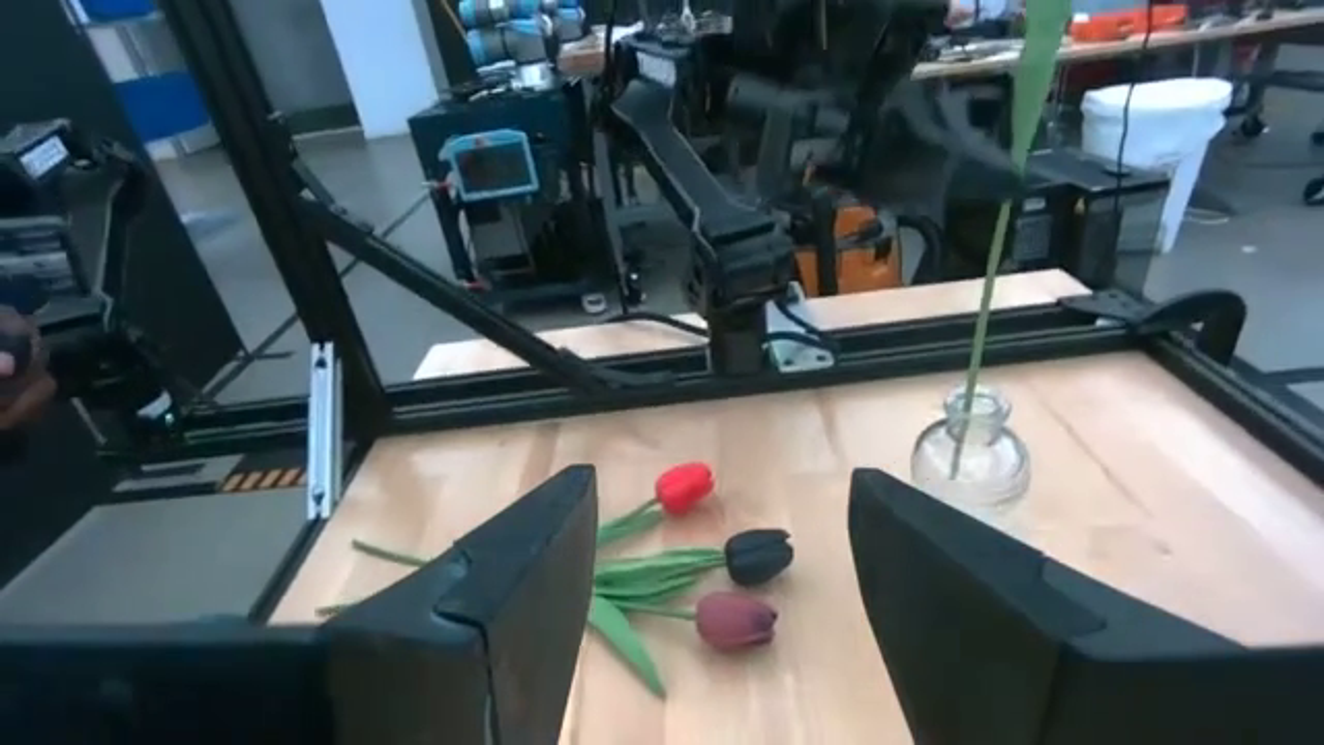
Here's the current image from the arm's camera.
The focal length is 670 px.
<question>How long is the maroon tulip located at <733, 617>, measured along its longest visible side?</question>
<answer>Somewhere around 4.5 centimeters.</answer>
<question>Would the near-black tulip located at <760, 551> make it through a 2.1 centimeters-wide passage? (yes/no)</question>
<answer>no</answer>
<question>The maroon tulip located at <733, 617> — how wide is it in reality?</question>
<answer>Best guess: 3.1 centimeters.</answer>
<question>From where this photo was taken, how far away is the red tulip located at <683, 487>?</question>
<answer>The camera is 48.3 centimeters from the red tulip located at <683, 487>.</answer>
